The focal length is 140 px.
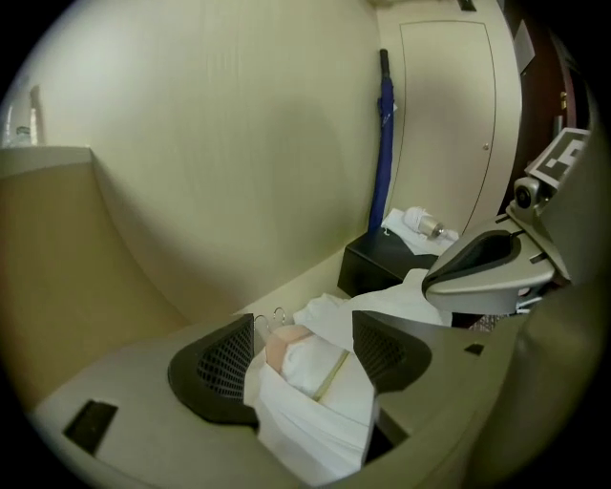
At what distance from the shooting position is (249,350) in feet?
0.239

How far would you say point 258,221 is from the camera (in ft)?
1.154

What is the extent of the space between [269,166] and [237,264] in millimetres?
260

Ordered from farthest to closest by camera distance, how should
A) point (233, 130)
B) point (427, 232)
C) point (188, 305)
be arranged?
point (427, 232)
point (188, 305)
point (233, 130)

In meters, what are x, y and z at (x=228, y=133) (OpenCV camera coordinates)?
(-0.143, -0.212, 0.218)

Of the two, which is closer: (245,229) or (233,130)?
(233,130)

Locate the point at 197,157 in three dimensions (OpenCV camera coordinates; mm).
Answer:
(-194, -158, 205)

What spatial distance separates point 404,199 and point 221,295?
796 mm

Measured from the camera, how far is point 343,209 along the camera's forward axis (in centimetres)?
55.6

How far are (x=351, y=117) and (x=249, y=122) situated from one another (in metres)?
0.348

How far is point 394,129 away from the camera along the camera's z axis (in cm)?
45.9

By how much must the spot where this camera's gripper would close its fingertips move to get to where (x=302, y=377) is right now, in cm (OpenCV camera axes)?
(-1.0, 19.1, 9.7)

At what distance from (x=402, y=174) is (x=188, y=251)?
0.796 meters

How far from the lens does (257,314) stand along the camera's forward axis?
447 mm

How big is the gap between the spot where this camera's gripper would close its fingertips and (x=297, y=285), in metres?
0.456

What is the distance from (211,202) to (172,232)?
0.101 meters

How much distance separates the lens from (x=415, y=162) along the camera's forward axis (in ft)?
1.514

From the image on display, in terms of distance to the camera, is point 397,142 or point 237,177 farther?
point 397,142

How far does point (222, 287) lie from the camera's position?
363mm

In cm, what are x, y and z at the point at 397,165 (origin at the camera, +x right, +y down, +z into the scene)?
(41.3, -34.2, 52.3)

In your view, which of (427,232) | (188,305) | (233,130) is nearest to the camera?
(233,130)

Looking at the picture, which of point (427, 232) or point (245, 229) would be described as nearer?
point (245, 229)

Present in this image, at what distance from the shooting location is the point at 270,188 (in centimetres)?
33.2

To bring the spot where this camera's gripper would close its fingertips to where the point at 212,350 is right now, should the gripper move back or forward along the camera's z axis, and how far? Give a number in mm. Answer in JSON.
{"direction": "back", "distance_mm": 67}

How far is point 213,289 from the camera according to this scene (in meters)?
0.344

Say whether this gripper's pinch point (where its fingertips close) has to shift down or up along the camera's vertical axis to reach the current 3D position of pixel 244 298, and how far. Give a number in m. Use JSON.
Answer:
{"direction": "down", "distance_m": 0.126}

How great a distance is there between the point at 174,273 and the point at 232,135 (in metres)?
0.320
